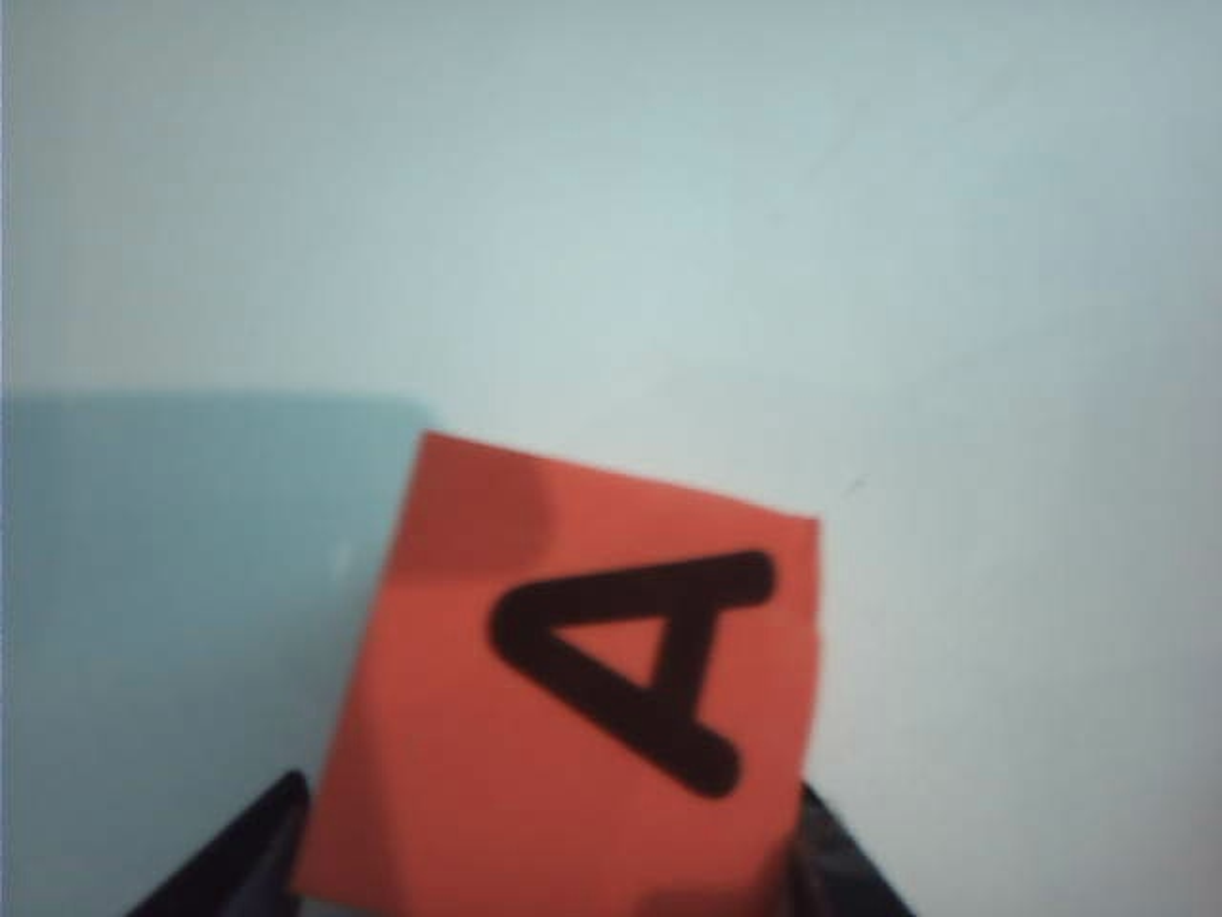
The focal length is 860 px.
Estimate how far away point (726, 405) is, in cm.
14.9
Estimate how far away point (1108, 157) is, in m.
0.160
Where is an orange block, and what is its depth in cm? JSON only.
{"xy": [569, 736], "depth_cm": 9.0}
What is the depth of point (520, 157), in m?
0.154
